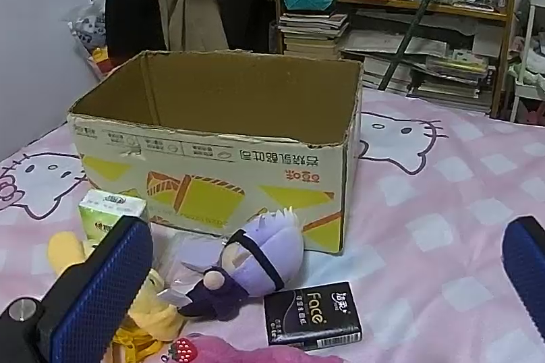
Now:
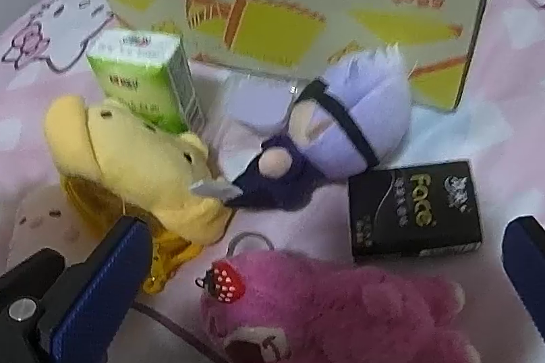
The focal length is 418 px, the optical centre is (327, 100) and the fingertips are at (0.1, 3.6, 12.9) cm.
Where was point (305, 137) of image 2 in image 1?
[232, 264]
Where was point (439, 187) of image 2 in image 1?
[327, 299]
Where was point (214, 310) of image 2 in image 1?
out of view
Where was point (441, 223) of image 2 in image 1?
[330, 321]
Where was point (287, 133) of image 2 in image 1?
[220, 266]
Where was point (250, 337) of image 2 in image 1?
out of view
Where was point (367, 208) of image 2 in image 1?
[278, 315]
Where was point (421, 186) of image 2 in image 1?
[314, 299]
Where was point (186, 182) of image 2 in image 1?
[152, 293]
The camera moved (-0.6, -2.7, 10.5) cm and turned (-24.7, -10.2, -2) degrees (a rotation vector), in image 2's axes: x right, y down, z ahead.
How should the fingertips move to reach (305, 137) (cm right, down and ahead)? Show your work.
In image 1: (232, 264)
Lens distortion: too large to triangulate
Estimated depth: about 18.1 cm
Right of the camera = (x - centre x) * depth / focal length = (305 - 327) * 18.1 / 418 = -1.0 cm
Down from the camera = (y - centre y) * depth / focal length = (137 - 100) * 18.1 / 418 = 1.6 cm
Offset = (right, down, depth) - fingertips = (-1.0, 1.6, 18.1) - (0.1, 3.6, 12.9) = (-1.1, -2.0, 5.2) cm
Would the fingertips close on that exact spot? no
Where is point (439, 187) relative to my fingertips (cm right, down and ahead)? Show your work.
In image 1: (327, 299)
Lens distortion: too large to triangulate
Estimated depth: about 19.8 cm
Right of the camera: about 5.5 cm
Down from the camera: about 4.3 cm
Offset = (right, down, depth) - fingertips = (5.5, 4.3, 19.8) - (0.1, 3.6, 12.9) = (5.4, 0.7, 6.9) cm
Would the fingertips close on that exact spot? no
